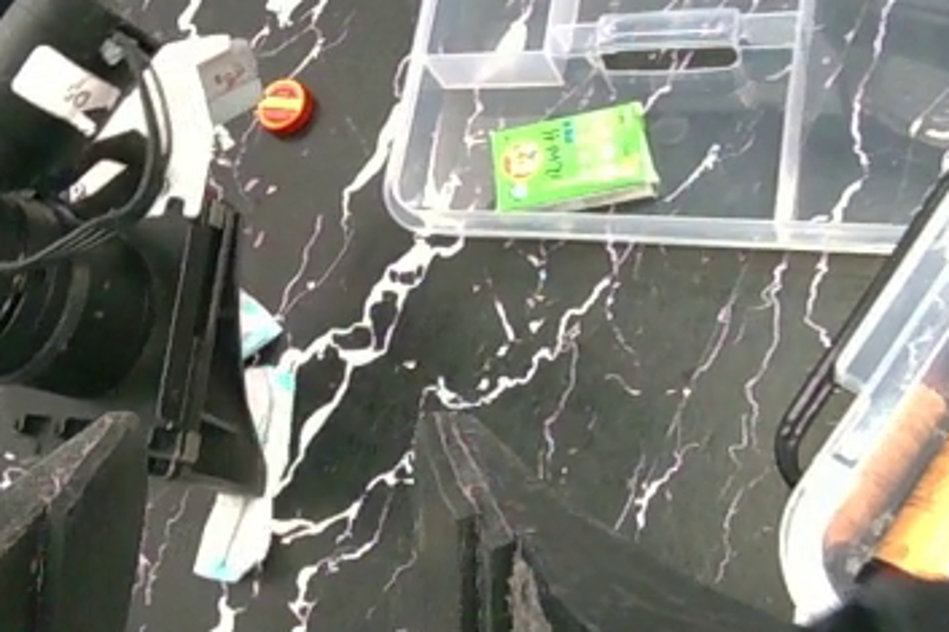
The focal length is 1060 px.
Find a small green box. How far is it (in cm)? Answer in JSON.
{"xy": [568, 162], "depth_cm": 38.5}
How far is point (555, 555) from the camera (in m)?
0.091
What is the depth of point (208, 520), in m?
0.434
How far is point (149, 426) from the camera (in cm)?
33.4
